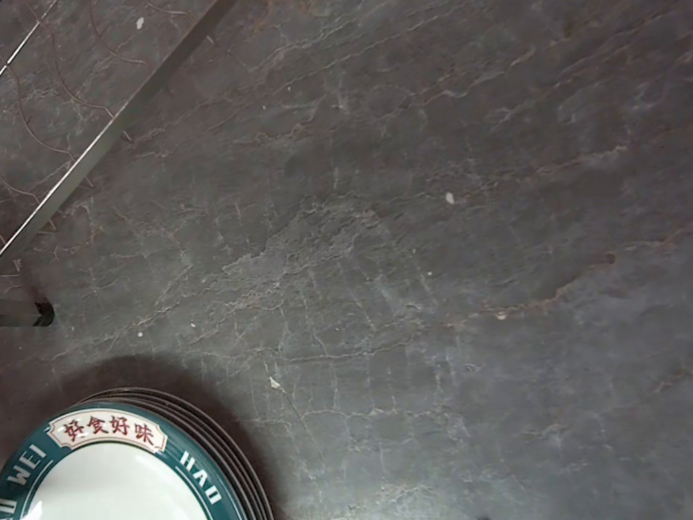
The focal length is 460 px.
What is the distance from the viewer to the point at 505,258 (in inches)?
10.86

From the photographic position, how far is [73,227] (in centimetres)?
29.7

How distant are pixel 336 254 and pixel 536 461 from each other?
5.64 inches

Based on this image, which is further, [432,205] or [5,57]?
[5,57]

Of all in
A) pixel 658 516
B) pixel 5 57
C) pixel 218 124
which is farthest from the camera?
pixel 5 57

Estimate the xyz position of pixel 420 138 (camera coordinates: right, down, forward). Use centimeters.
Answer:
(3.8, -6.3, 28.7)

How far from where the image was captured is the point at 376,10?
29.8cm

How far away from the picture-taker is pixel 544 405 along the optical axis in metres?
0.27

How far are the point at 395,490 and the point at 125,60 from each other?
31.2 cm

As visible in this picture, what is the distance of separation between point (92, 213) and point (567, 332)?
29.4 centimetres

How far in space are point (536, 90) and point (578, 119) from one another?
25mm

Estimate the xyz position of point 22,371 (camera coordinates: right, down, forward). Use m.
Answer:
(-0.233, 0.075, 0.288)

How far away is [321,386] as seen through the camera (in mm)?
274

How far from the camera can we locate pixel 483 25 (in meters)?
0.29

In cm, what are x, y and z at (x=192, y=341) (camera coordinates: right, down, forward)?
(-9.9, 4.8, 28.3)

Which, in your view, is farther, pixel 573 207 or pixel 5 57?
pixel 5 57

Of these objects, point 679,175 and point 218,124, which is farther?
point 218,124

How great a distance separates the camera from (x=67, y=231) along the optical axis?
297 millimetres

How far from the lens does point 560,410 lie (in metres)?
0.27

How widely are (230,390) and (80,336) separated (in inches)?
4.55

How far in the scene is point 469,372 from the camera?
270 millimetres

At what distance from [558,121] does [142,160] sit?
244mm

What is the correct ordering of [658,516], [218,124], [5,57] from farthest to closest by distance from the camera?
[5,57], [218,124], [658,516]
